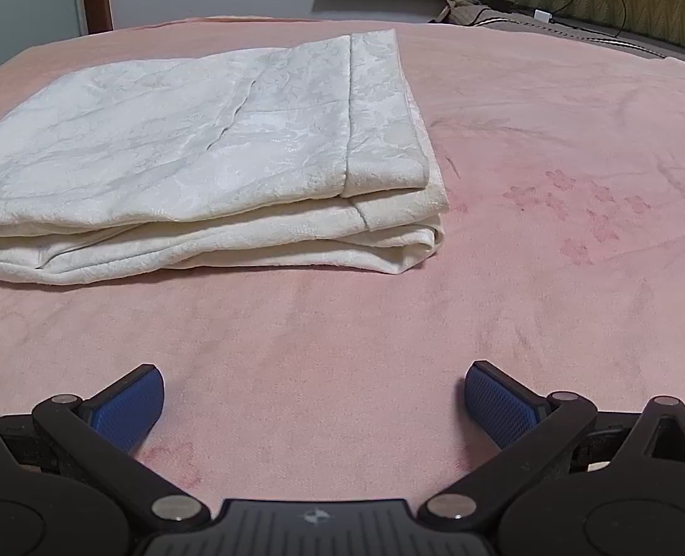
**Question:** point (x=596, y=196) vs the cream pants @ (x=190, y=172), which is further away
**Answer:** Point (x=596, y=196)

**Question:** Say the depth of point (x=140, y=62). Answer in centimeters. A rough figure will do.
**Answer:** 30 centimeters

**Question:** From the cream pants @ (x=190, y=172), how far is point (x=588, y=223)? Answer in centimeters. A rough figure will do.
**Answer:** 19 centimeters

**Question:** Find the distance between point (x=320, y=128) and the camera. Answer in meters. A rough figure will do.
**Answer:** 0.22 meters

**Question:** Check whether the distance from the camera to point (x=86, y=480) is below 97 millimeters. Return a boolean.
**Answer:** True

